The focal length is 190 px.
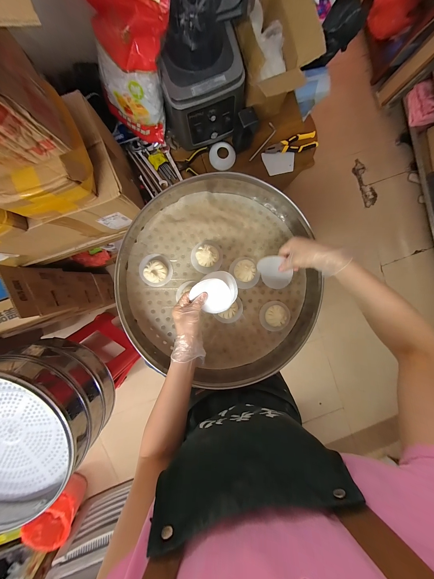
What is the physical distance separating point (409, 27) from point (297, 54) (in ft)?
4.587

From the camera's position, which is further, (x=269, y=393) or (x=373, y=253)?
(x=373, y=253)

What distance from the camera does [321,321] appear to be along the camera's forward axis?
1582mm

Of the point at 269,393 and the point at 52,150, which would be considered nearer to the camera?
the point at 52,150

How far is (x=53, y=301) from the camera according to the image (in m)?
0.761

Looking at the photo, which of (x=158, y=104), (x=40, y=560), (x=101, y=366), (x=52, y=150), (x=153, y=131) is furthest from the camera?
(x=40, y=560)

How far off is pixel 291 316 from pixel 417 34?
5.765 feet

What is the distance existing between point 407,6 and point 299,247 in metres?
1.856

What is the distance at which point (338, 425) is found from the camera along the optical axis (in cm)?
145.8

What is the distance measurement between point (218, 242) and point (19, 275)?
2.423ft

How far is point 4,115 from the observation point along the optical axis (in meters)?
0.257

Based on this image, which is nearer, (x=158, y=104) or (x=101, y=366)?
(x=158, y=104)

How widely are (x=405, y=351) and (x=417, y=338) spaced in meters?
0.029

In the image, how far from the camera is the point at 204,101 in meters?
0.522

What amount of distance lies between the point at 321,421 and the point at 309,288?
146.1 cm

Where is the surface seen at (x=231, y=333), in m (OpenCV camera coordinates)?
(0.041, 0.127, 0.562)

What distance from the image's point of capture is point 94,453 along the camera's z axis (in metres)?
1.479

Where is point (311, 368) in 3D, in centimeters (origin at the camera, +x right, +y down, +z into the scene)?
(73.0, 60.9, 149.9)

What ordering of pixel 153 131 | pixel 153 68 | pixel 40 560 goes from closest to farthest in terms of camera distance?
1. pixel 153 68
2. pixel 153 131
3. pixel 40 560

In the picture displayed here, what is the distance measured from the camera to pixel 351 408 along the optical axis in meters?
1.429

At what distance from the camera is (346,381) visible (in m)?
1.449

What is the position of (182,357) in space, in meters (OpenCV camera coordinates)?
(-0.071, 0.137, 0.391)

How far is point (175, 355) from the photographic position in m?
0.392
